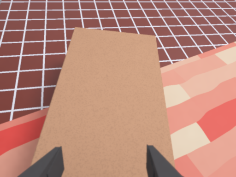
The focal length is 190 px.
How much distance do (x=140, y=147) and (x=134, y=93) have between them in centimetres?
5.5

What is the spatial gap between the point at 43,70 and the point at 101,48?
0.365ft

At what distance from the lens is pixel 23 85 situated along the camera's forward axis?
10.56 inches

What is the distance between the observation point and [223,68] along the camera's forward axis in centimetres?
33.6

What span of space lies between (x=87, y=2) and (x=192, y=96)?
1.017ft

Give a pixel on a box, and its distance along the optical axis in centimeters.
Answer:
(107, 106), 17.8 centimeters

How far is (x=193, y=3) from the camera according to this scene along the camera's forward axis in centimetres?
48.8

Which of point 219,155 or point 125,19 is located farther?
point 125,19

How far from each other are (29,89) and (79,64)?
0.10 m

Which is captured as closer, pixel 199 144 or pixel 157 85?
pixel 157 85

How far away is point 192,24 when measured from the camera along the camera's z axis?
0.42 metres

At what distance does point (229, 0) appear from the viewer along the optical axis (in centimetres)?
52.1

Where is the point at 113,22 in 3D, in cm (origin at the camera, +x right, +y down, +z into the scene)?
(-0.9, -13.4, 39.5)

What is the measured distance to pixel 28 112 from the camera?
243mm

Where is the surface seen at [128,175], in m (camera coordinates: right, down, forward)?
(0.008, 0.063, 0.141)

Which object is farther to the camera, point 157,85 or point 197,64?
point 197,64

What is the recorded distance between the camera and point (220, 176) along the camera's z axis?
0.707ft

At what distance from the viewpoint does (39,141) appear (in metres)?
0.15
